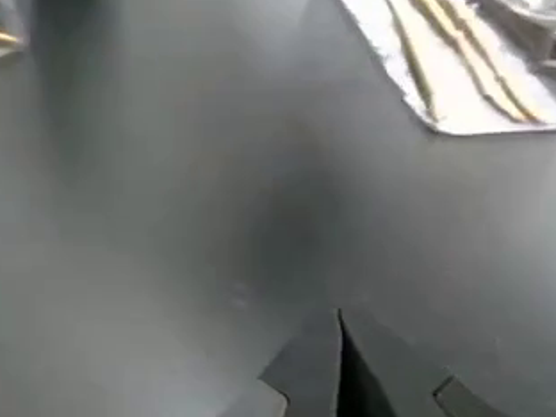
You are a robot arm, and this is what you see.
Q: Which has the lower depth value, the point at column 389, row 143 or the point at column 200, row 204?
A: the point at column 200, row 204
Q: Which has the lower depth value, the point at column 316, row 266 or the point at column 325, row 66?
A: the point at column 316, row 266
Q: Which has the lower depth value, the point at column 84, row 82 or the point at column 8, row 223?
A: the point at column 8, row 223
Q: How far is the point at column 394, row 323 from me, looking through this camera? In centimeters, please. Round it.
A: 30 cm
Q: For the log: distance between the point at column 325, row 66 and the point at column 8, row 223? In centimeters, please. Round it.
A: 26 cm
